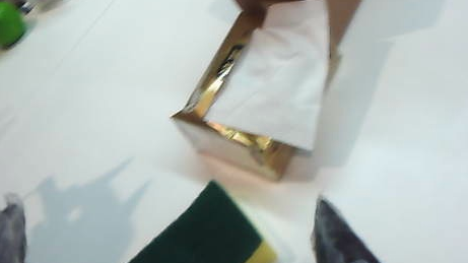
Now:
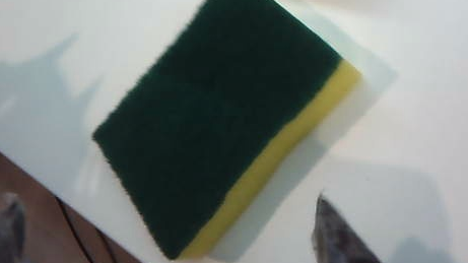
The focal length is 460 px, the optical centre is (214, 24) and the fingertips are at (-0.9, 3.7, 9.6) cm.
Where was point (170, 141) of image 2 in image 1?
out of view
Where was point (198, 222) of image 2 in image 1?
out of view
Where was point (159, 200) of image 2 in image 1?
out of view
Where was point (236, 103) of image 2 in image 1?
[205, 259]
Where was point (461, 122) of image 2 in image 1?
out of view
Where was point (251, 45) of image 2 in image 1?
[218, 225]
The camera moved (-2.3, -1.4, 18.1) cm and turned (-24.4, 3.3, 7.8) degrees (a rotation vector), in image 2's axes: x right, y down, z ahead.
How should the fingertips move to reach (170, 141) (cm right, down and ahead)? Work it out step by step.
In image 1: out of view, so can't triangulate
Estimated depth ≈ 19.5 cm
Right of the camera = (x − centre x) × depth ÷ focal length = (170 − 214) × 19.5 ÷ 460 = -1.9 cm
Down from the camera = (y − centre y) × depth ÷ focal length = (141 − 24) × 19.5 ÷ 460 = 5.0 cm
From the fingertips = (right, down, depth) − fingertips = (-1.9, 5.0, 19.5) − (-0.9, 3.7, 9.6) = (-1.0, 1.3, 9.9) cm
Between the fingers? no
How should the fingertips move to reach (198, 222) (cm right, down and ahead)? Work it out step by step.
In image 1: out of view, so can't triangulate
Estimated depth ≈ 17.6 cm
Right of the camera = (x − centre x) × depth ÷ focal length = (198 − 214) × 17.6 ÷ 460 = -0.6 cm
Down from the camera = (y − centre y) × depth ÷ focal length = (222 − 24) × 17.6 ÷ 460 = 7.6 cm
From the fingertips = (right, down, depth) − fingertips = (-0.6, 7.6, 17.6) − (-0.9, 3.7, 9.6) = (0.3, 3.9, 8.0) cm
Between the fingers? no
